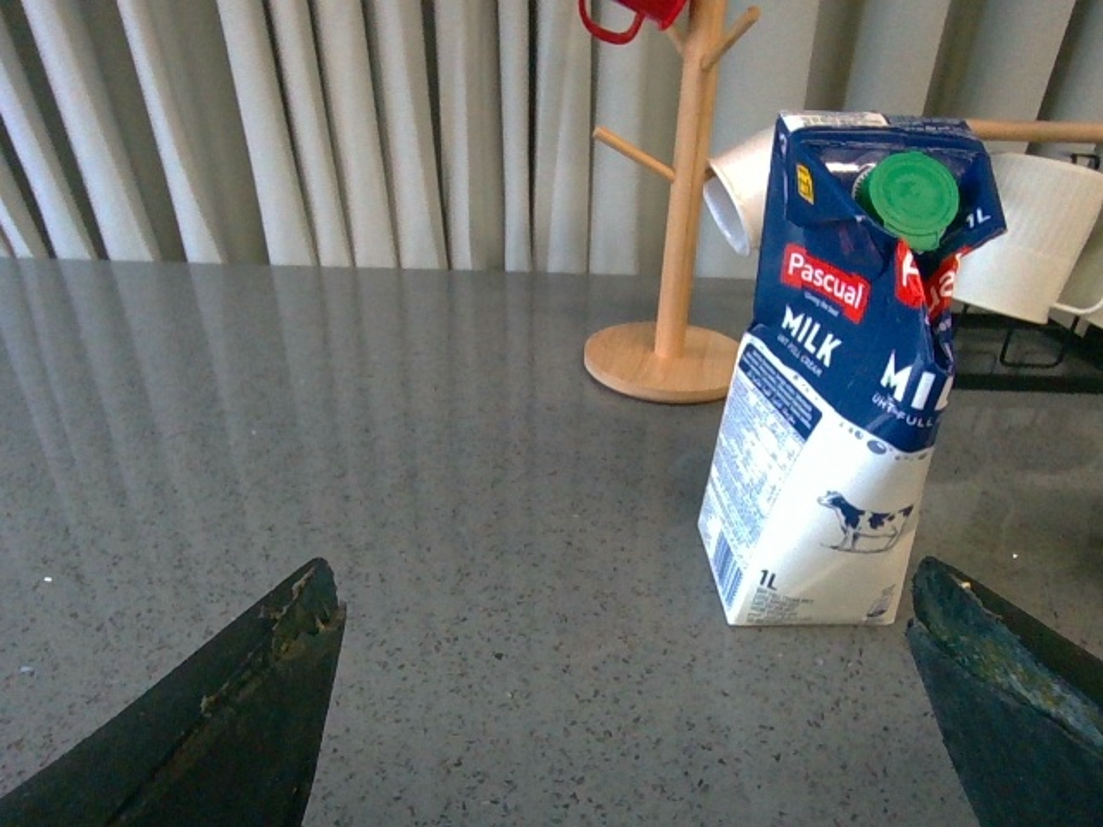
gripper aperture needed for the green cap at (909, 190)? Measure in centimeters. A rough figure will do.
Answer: That'd be about 3cm.
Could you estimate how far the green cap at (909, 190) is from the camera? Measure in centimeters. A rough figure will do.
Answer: I'd say 22cm.
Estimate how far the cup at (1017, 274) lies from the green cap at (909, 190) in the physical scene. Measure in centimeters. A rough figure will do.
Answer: My estimate is 30cm.
